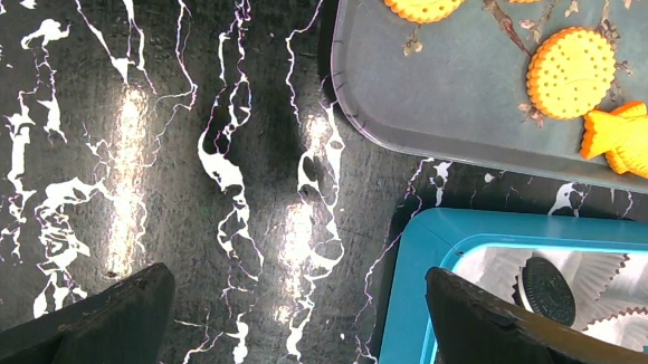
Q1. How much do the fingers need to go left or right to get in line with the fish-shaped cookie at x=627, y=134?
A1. 184mm right

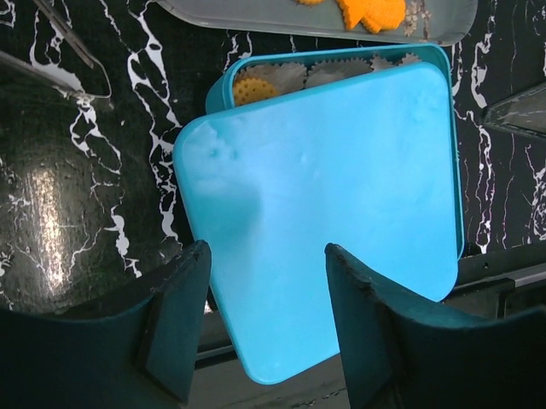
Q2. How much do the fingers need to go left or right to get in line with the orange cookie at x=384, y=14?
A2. 91mm right

